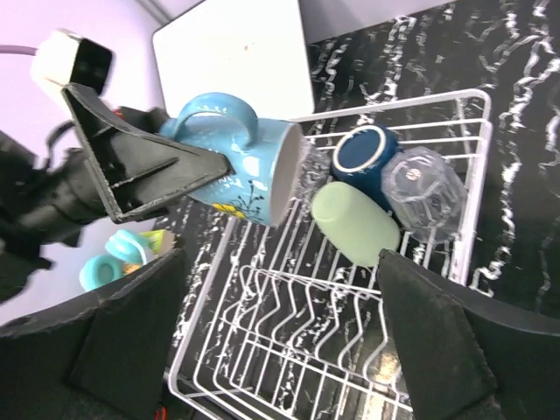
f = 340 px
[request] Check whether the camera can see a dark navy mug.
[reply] yep
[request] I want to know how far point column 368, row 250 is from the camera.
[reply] 15.9 in
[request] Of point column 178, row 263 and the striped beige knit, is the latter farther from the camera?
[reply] This image doesn't seem to have a striped beige knit in it.
